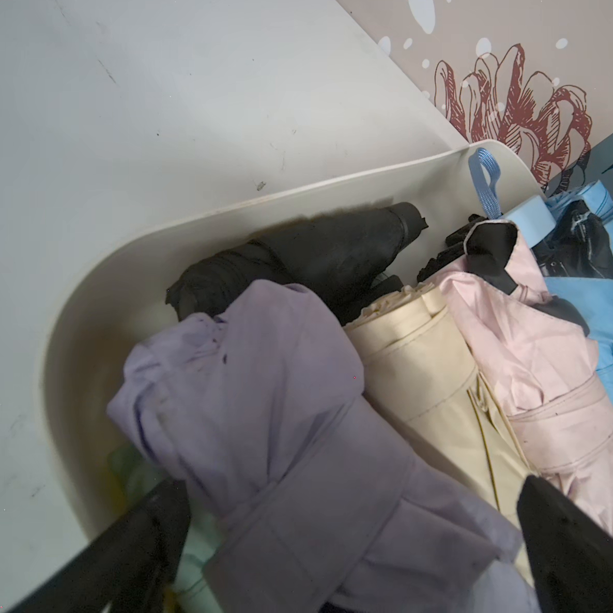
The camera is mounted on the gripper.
Prompt: What is the depth gap between the gripper fingertips and the green cloth at <138, 476>, along the approach direction only?
Response: 1.7 centimetres

Prompt: In this picture, the green cloth at <138, 476> is left of the gripper or right?
Response: left

